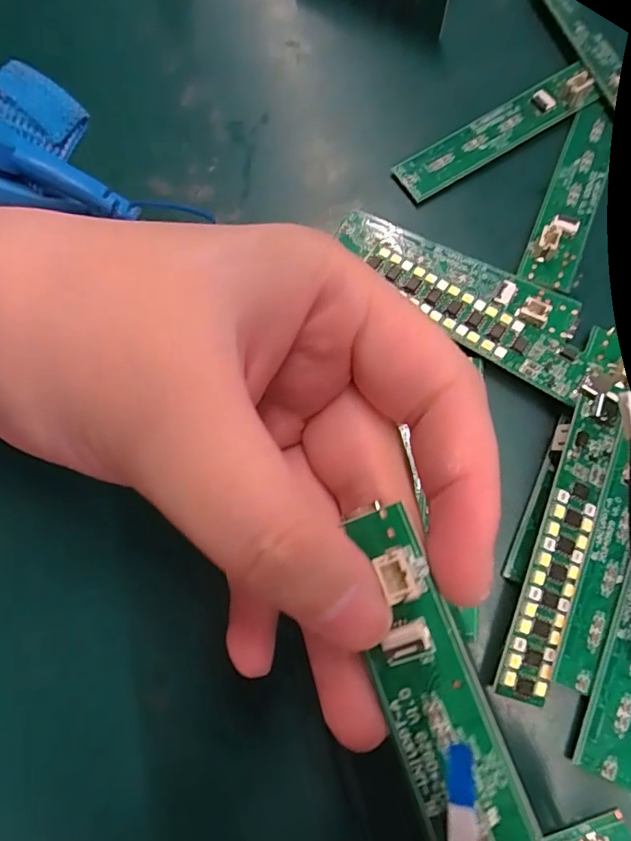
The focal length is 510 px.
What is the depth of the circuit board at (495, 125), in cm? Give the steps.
Edges: (401, 188), (591, 78)
True span ≈ 7.9 cm
Span in pixels = √((591 − 401)² + (188 − 78)²) = 220 px
Distance = focal length × true span / span in pixels = 510 × 7.9 / 220 = 18.3 cm
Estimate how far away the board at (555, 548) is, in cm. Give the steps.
Edges: (608, 395), (514, 699)
True span ≈ 8.6 cm
Span in pixels = √((608 − 514)² + (699 − 395)²) = 318 px
Distance = focal length × true span / span in pixels = 510 × 8.6 / 318 = 13.8 cm
